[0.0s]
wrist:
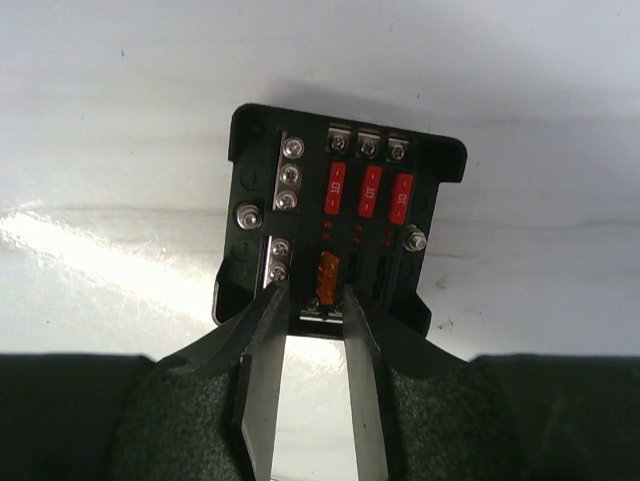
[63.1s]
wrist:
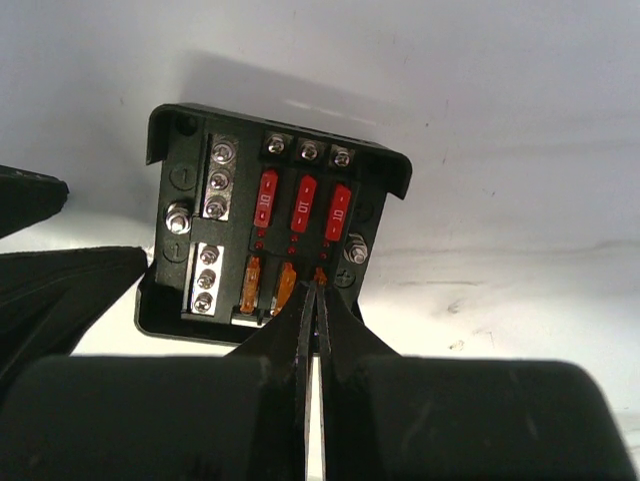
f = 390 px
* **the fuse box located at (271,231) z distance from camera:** 15 cm
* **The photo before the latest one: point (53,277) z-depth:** 17 cm
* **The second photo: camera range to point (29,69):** 14 cm
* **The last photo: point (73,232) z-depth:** 16 cm
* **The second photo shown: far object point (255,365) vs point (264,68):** Point (264,68)
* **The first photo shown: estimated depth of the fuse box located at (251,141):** 15 cm
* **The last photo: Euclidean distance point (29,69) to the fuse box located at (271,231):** 10 cm
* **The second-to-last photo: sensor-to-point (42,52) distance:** 15 cm
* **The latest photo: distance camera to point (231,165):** 14 cm
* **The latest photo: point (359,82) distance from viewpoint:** 15 cm
